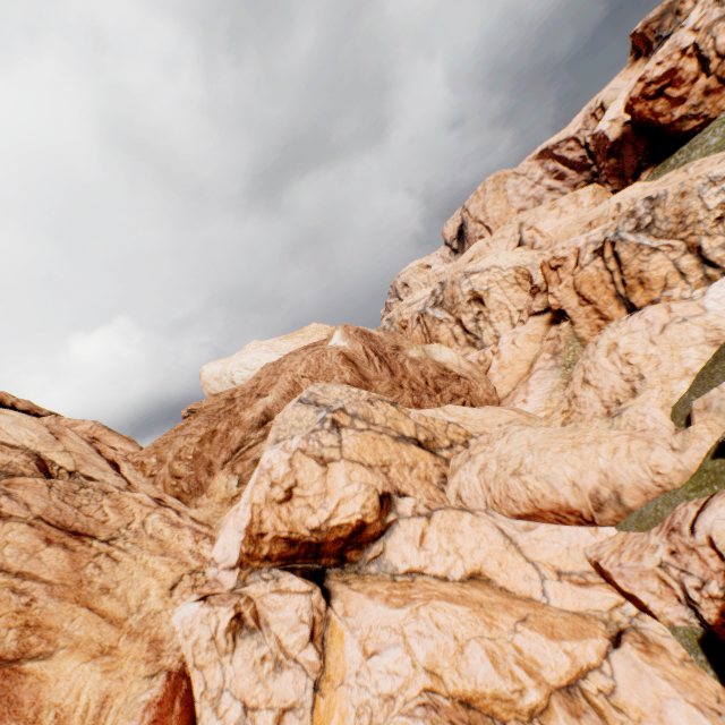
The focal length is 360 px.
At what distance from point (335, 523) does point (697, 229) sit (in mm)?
25395

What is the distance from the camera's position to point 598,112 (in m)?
68.2

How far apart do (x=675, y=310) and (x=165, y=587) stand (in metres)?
17.4

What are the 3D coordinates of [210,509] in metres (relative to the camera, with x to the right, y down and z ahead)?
(-6.35, 6.12, 15.12)

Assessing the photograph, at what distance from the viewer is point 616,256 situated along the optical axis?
24.1 meters

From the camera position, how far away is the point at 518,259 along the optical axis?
145 feet

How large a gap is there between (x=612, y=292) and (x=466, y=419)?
1391 centimetres

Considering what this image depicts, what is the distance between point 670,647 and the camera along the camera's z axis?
689cm

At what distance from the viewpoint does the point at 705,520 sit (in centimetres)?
688

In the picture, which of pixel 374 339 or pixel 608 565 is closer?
pixel 608 565

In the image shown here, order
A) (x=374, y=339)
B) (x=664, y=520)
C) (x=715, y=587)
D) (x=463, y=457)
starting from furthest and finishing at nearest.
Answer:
(x=374, y=339) > (x=463, y=457) > (x=664, y=520) > (x=715, y=587)

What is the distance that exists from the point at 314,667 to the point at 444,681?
11.1 ft

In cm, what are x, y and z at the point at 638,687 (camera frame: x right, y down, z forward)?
(493, 580, 647)

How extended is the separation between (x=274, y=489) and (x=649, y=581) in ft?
31.2

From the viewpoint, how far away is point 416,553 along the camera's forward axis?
1048 cm

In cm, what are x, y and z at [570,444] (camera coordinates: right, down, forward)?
(586, 232, 1022)

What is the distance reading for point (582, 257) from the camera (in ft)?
88.9

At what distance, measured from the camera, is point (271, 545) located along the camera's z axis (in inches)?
418

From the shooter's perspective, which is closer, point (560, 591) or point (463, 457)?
point (560, 591)

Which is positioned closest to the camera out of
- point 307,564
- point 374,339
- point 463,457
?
point 307,564

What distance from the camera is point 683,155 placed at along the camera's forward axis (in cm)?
4747

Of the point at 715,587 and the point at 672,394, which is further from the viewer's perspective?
the point at 672,394

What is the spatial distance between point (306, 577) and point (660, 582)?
852cm
